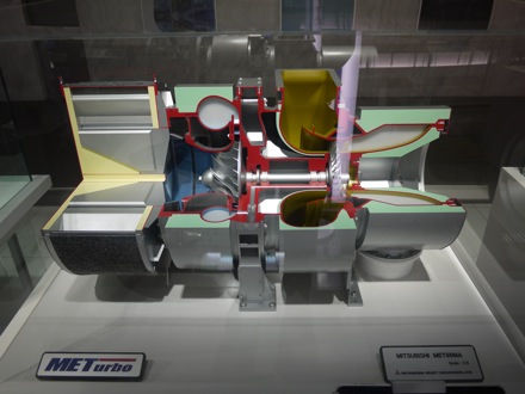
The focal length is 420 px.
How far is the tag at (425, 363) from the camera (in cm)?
64.1
